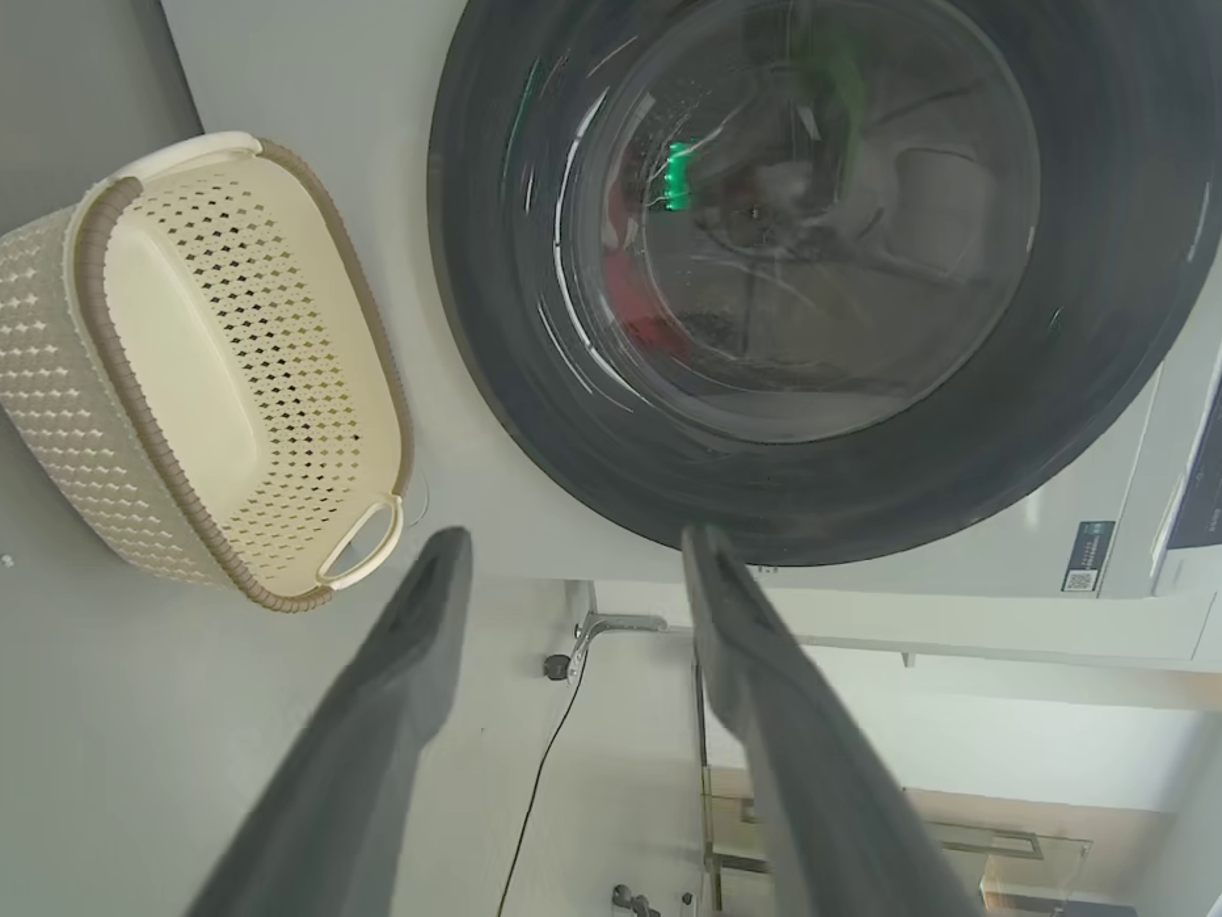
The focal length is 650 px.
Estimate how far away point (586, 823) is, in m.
1.520
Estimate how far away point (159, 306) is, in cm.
45.0
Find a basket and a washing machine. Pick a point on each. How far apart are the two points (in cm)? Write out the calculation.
Basket: at (172, 322), depth ≈ 46.0 cm
Washing machine: at (876, 263), depth ≈ 41.8 cm
Offset in the image plane ≈ 48.9 cm
Depth offset = 46.0 - 41.8 = 4.2 cm
Distance = √(offset in the image plane² + depth offset²) = √(48.9² + 4.2²) = 49.1 cm
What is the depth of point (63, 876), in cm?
37.6
